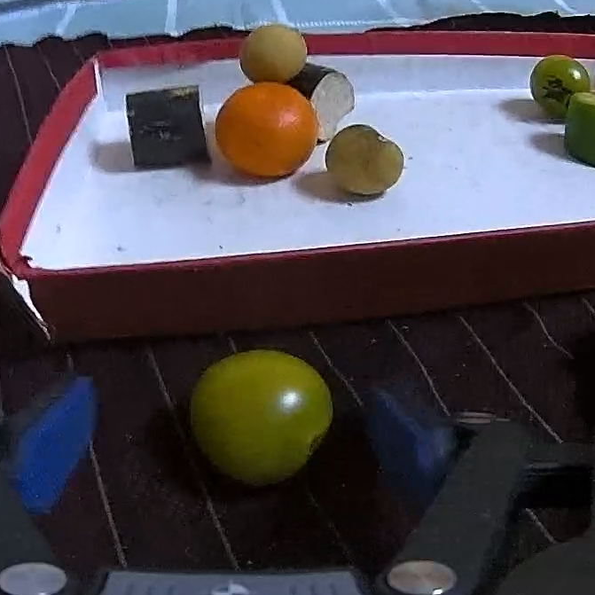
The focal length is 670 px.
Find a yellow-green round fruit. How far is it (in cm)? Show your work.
Position in the image: (262, 410)
Edge pixels: (218, 469), (296, 358)
Size in pixels = √((296 - 218)² + (469 - 358)²) = 136 px
Real size ≈ 3.3 cm
Depth = focal length · real size / size in pixels = 670 · 3.3 / 136 = 16.3 cm
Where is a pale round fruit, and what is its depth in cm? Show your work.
Position in the image: (360, 158)
Edge pixels: (331, 141), (394, 183)
Size in pixels = √((394 - 331)² + (183 - 141)²) = 76 px
Real size ≈ 3.0 cm
Depth = focal length · real size / size in pixels = 670 · 3.0 / 76 = 26.4 cm
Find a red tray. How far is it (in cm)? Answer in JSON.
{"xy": [468, 109], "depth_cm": 33.4}
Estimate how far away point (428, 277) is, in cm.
19.2
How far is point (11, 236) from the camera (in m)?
0.204
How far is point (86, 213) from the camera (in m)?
0.268
